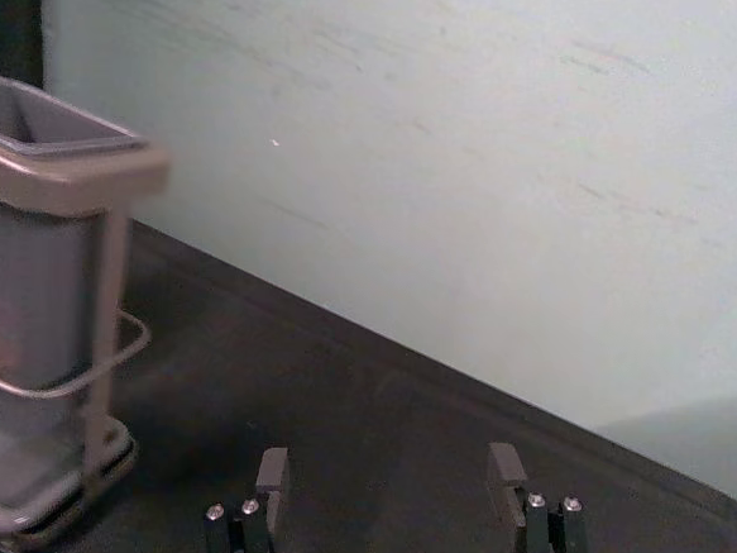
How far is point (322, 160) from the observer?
710mm

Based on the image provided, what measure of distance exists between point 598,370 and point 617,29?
0.43 metres

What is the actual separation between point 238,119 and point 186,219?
0.644 feet

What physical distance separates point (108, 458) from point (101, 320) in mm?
92

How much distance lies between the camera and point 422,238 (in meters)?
0.71

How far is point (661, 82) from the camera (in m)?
0.56

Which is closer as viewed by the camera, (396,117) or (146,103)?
(396,117)

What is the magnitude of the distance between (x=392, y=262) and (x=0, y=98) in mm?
585

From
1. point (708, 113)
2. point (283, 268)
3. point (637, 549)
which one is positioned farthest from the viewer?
point (283, 268)

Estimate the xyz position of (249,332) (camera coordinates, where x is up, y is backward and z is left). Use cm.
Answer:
(-4.3, -38.0, 9.1)

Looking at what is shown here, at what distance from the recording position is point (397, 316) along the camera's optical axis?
766mm

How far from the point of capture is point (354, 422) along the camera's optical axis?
0.33 m

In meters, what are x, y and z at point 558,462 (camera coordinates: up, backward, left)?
(-0.135, -0.362, -0.137)

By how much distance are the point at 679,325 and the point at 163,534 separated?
652 millimetres

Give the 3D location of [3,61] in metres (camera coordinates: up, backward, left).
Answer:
(0.321, -0.722, 0.545)

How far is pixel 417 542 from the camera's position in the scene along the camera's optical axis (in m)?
0.27

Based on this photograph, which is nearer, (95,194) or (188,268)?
(95,194)

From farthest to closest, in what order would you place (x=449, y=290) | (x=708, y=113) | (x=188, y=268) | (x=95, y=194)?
(x=449, y=290)
(x=708, y=113)
(x=188, y=268)
(x=95, y=194)

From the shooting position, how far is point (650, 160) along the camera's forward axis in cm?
59.2

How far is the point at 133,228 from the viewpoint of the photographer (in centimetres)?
45.1

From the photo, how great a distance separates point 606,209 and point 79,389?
0.61 meters

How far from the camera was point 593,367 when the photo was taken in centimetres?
70.1

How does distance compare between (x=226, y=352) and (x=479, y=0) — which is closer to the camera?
(x=226, y=352)
